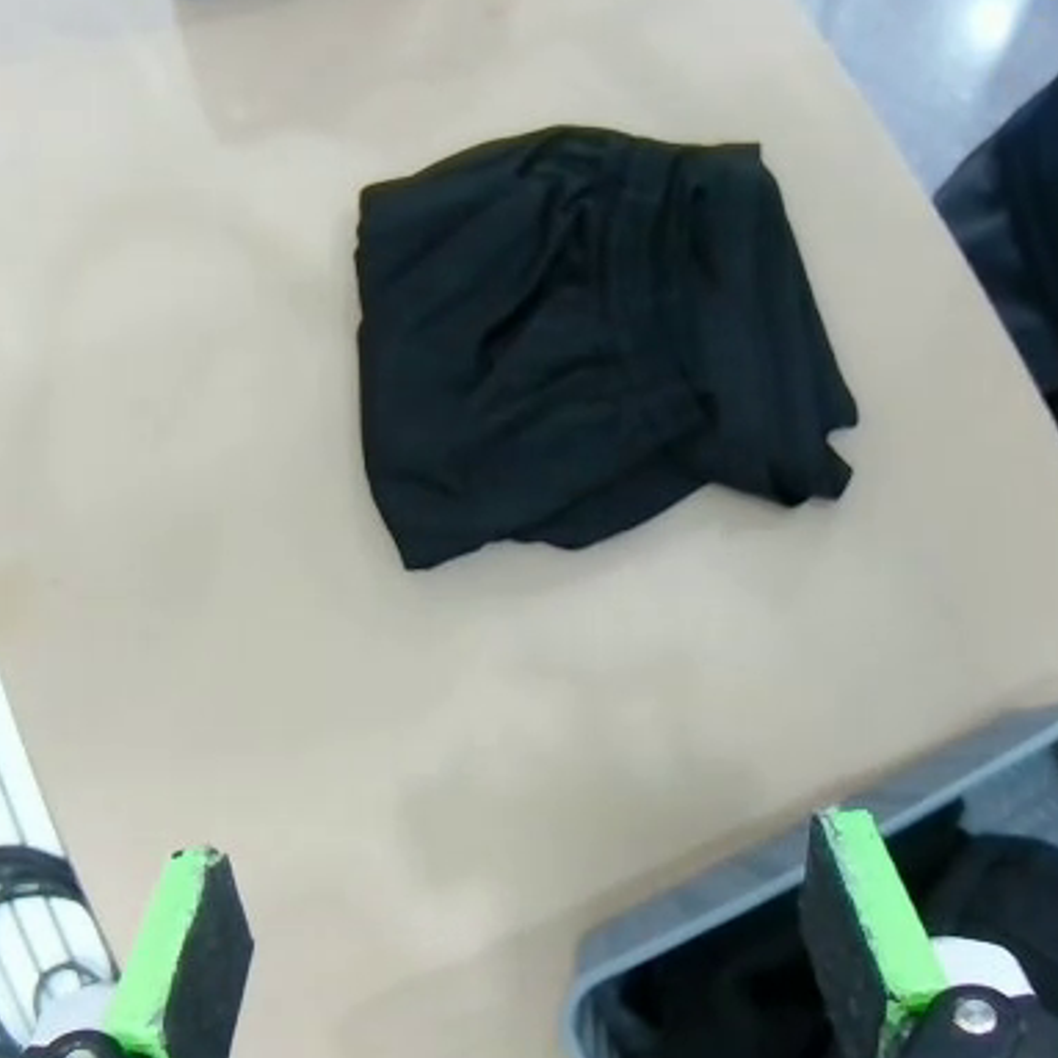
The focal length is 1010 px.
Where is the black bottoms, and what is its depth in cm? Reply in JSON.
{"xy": [584, 343], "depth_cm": 48.2}
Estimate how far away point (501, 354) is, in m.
0.481
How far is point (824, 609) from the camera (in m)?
0.513
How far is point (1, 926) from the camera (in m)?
0.599
